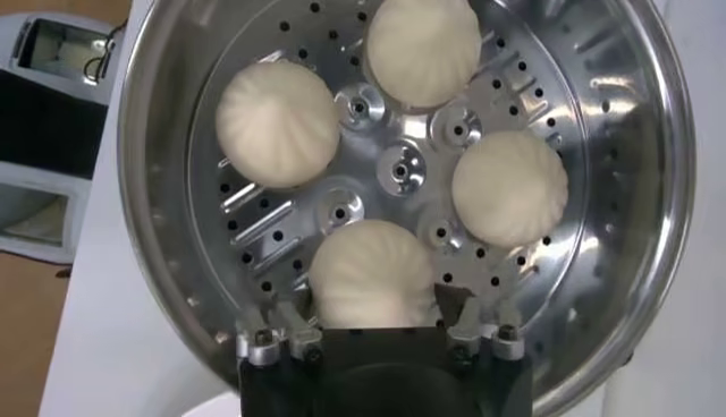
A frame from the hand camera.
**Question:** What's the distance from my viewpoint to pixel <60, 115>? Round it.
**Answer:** 29 inches

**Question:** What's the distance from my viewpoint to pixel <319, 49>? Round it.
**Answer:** 10 inches

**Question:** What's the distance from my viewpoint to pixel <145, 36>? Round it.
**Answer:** 7 inches

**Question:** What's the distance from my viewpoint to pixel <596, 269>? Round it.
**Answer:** 9 inches

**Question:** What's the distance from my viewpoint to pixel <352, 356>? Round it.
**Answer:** 6 inches

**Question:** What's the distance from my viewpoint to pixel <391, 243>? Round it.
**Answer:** 9 inches

